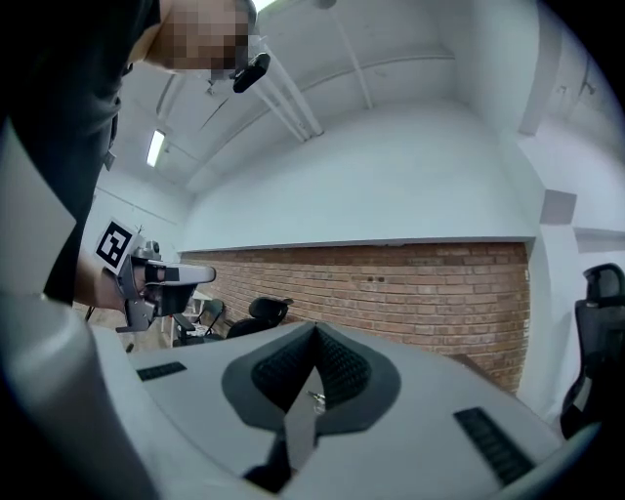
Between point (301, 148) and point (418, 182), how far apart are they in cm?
130.6

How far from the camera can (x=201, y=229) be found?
226.7cm

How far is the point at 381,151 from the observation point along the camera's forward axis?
39.33 inches

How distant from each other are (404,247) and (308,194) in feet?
2.821

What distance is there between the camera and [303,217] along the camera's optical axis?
1.164 meters

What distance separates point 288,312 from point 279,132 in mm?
2249

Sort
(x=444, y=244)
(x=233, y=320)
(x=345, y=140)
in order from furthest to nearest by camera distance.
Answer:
1. (x=233, y=320)
2. (x=345, y=140)
3. (x=444, y=244)

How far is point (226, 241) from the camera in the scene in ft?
5.459

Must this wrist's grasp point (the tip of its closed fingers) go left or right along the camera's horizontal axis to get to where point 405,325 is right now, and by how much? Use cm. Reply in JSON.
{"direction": "right", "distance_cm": 53.0}

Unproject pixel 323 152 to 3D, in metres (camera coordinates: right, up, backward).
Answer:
(0.088, 0.957, -1.301)

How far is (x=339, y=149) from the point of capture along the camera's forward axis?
1.215 meters

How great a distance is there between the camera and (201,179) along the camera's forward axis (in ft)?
8.993

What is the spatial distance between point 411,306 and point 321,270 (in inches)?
25.31

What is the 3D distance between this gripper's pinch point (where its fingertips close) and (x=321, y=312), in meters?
0.960

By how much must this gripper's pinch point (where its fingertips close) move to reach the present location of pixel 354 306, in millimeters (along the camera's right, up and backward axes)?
(259, -311, -790)

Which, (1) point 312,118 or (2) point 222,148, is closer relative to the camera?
(1) point 312,118

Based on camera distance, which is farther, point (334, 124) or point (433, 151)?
point (334, 124)

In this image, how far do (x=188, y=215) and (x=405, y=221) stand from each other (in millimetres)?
4630

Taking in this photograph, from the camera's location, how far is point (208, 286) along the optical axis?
1837mm

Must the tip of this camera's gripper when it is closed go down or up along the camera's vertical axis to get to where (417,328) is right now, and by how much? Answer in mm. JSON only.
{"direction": "down", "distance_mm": 395}

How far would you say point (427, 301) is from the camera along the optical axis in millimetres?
698

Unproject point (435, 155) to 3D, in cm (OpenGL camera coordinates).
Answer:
(86.5, 67.6, -77.6)

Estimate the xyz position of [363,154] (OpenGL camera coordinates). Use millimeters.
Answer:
(407, 790, -1069)

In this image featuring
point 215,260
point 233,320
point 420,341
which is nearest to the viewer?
point 420,341

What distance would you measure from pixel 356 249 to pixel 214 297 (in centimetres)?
186.4

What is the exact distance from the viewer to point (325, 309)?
97.8 centimetres

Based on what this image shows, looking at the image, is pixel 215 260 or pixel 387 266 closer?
pixel 387 266
